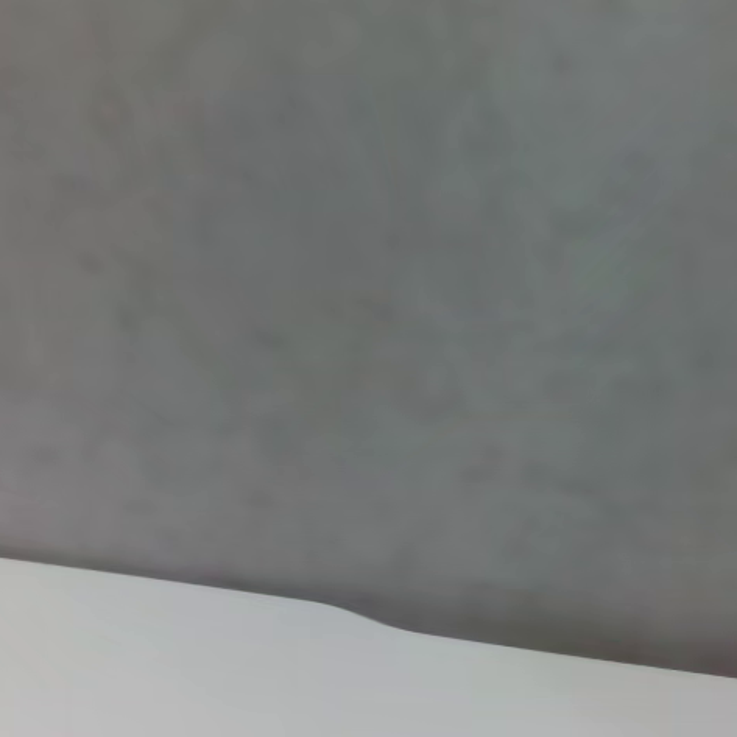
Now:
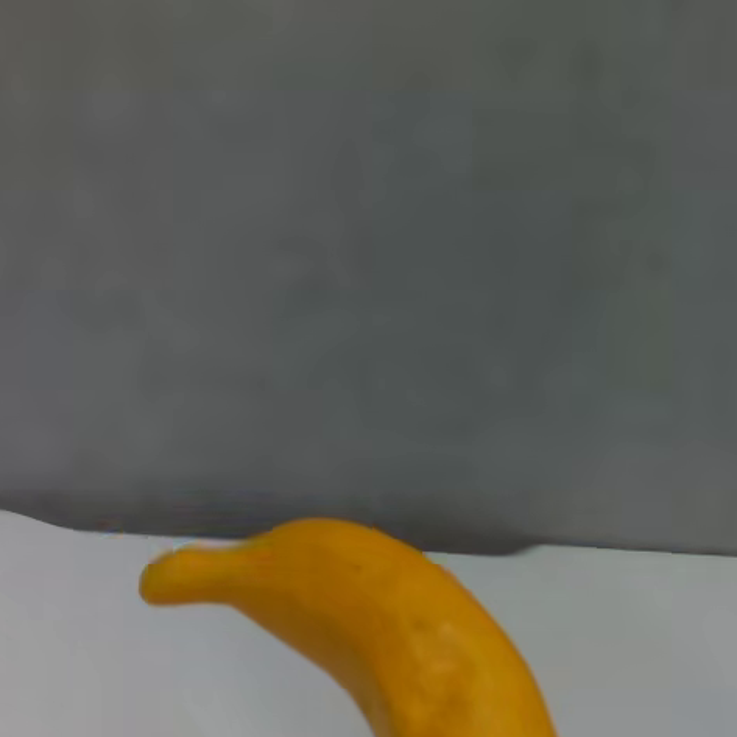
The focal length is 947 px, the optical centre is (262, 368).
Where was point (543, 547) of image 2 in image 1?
out of view
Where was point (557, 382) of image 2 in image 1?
out of view
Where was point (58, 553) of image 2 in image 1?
[368, 640]
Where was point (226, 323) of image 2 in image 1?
[538, 412]
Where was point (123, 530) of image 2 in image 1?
[417, 627]
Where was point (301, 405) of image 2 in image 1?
[610, 504]
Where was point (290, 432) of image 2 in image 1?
[597, 532]
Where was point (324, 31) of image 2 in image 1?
[661, 123]
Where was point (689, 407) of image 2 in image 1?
out of view
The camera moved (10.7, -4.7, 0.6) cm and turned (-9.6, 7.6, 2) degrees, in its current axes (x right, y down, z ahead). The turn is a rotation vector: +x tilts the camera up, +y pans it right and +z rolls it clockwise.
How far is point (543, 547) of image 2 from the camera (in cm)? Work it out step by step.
Match in image 1: out of view, so can't triangulate
Estimated depth ~ 67.9 cm
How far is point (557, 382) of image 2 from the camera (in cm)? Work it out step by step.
Match in image 1: out of view, so can't triangulate
Estimated depth ~ 60.7 cm
